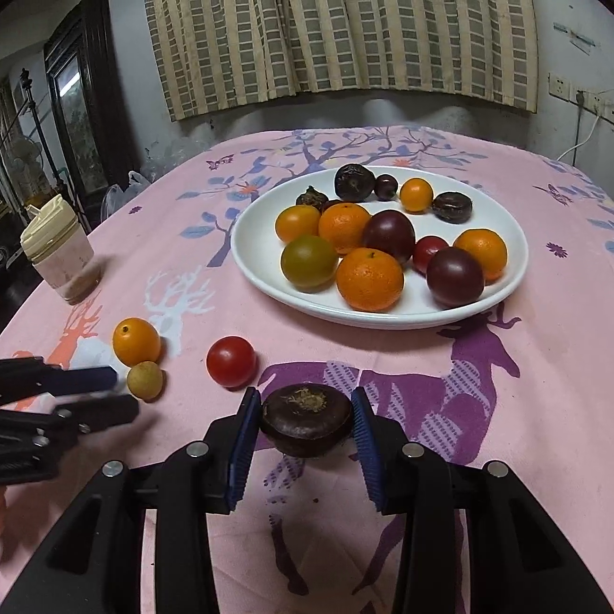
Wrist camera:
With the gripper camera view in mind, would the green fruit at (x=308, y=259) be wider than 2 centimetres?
yes
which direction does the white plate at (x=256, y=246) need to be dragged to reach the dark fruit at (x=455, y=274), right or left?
right
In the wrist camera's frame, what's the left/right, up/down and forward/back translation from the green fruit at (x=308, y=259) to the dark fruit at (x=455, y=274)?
8.7 centimetres to the right, 1.4 centimetres down, 3.6 centimetres back
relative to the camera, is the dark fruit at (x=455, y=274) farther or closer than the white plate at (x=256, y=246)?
closer
